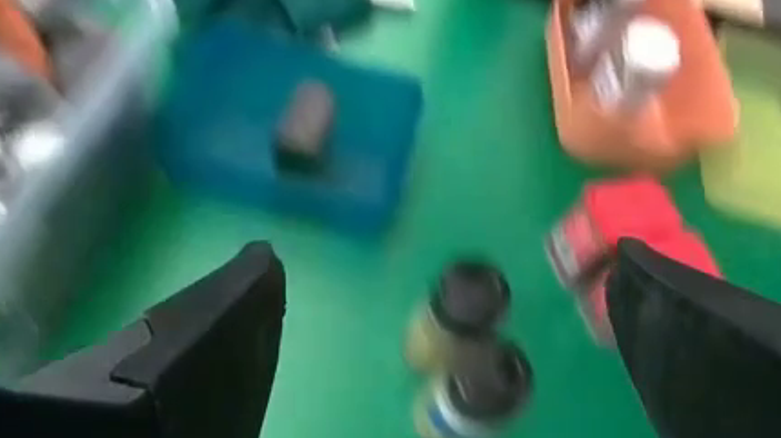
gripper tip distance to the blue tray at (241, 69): 42 cm
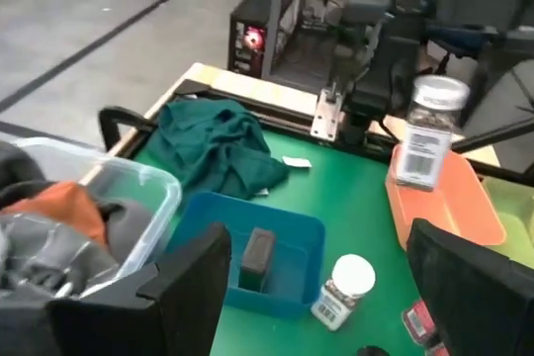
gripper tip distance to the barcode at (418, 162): 24 cm
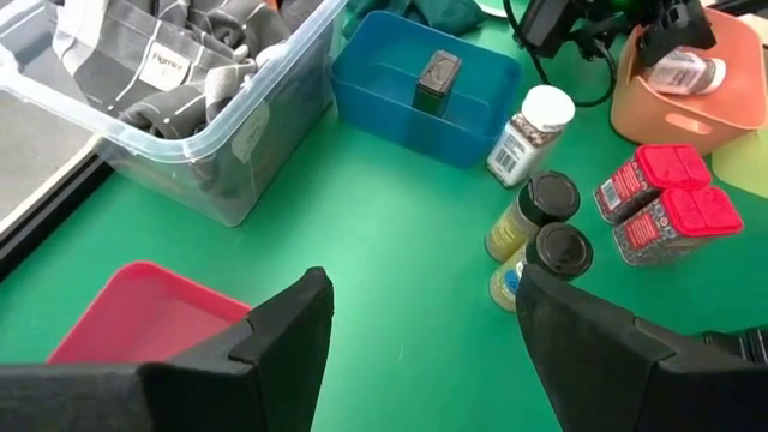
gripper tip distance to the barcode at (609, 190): 38 cm
